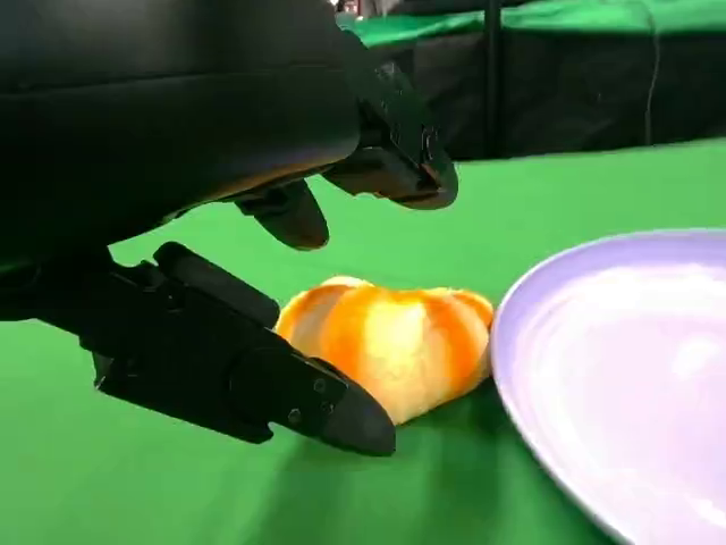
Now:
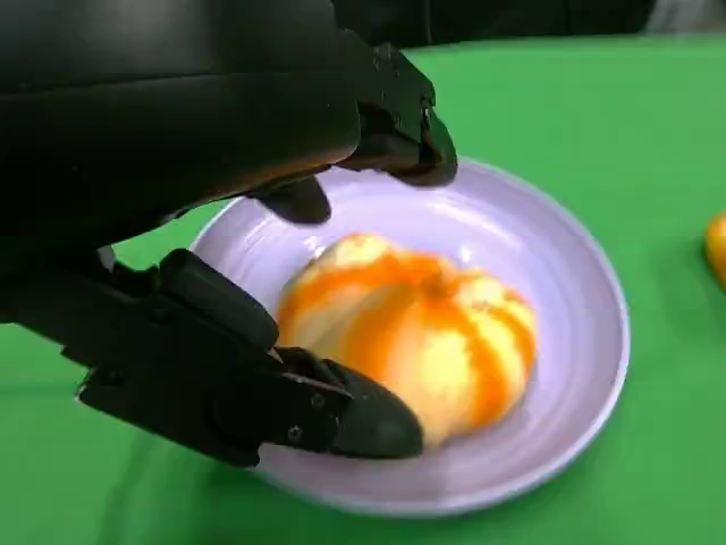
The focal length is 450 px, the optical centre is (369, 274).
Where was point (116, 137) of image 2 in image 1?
on the gripper
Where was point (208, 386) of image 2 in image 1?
on the gripper
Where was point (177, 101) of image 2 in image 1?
on the gripper
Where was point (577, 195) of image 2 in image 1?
out of view
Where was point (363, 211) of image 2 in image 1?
[662, 290]
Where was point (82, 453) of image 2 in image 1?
[391, 506]
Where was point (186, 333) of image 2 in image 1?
on the gripper
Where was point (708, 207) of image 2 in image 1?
out of view
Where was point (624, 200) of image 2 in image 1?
out of view
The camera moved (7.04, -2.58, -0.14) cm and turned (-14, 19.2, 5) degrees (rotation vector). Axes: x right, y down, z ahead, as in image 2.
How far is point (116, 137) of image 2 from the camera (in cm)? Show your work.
Match in image 1: it moves with the camera, so can't triangulate
Depth ~ 5.7 cm
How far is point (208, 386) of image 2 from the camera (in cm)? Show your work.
Match in image 1: it moves with the camera, so can't triangulate
Depth ~ 8.9 cm
